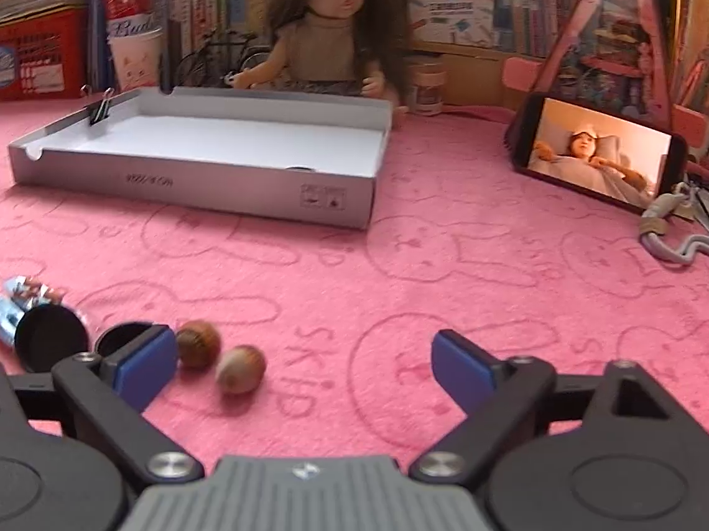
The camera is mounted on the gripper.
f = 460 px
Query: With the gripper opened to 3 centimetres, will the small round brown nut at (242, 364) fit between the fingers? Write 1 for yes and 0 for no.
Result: 1
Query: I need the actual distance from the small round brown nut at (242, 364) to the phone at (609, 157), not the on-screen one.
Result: 36.3 centimetres.
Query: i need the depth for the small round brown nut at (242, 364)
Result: 16.7 centimetres.
